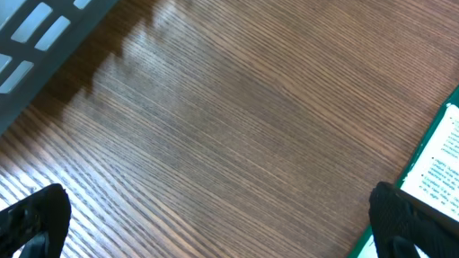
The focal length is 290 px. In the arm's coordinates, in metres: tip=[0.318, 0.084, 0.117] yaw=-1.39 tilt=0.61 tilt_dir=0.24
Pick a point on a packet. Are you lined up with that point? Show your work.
Packet: pixel (455, 173)
Where the gripper would land if lowered vertically: (227, 167)
Error right in the picture: about 0.161 m
Error up in the picture: about -0.001 m
Picture right, in the arm's axes = (cos(yaw), sin(yaw)) = (cos(-1.39), sin(-1.39)) = (0.180, -0.984)
Picture up, in the arm's axes = (-sin(yaw), cos(yaw)) = (0.984, 0.180)
Move = error right * picture right + error up * picture up = 0.161 * (0.180, -0.984) + (-0.001) * (0.984, 0.180) = (0.028, -0.159) m
Goal = tip + move = (0.318, 0.084) + (0.028, -0.159) = (0.346, -0.075) m
Distance to move = sqrt(0.028^2 + (-0.159)^2) = 0.161 m
Lined up (within 0.02 m)? 0.161 >= 0.02, so no
